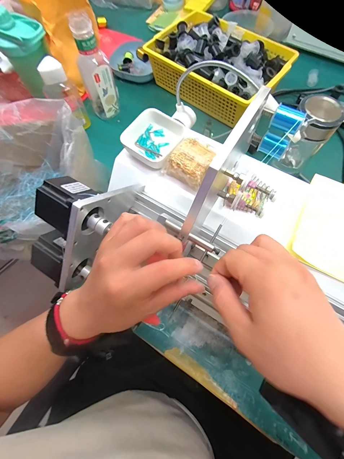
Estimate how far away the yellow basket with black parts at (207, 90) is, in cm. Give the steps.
Edges: (164, 29), (272, 92)
Real size ≈ 30.1 cm
Size in the image = √((272 - 164)² + (92 - 29)²) = 125 px
Focal length ≈ 230 px
Distance = focal length · real size / size in the image = 230 · 30.1 / 125 = 55.4 cm
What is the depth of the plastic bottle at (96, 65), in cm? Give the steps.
Edges: (75, 11), (111, 118)
Real size ≈ 24.1 cm
Size in the image = √((111 - 75)² + (118 - 11)²) = 113 px
Distance = focal length · real size / size in the image = 230 · 24.1 / 113 = 49.1 cm
